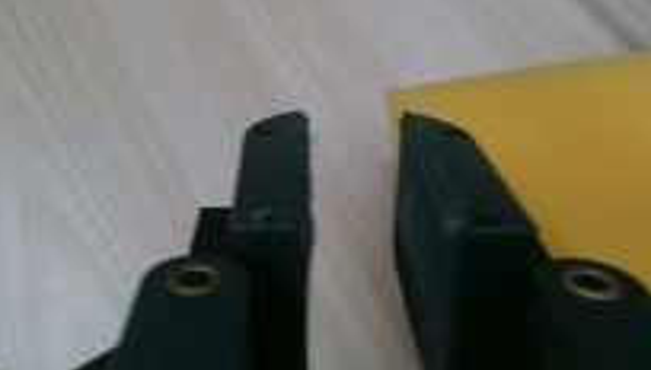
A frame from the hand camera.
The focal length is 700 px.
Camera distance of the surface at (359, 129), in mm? Looks like 171 mm.
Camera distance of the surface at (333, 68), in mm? Looks like 178 mm.
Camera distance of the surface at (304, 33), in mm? Looks like 183 mm.
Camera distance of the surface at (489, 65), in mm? Looks like 173 mm.
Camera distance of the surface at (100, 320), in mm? Looks like 160 mm.
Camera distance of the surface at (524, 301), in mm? Looks like 76 mm.
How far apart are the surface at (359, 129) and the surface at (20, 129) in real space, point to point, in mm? Best guess: 91 mm.
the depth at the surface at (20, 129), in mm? It's about 182 mm away.
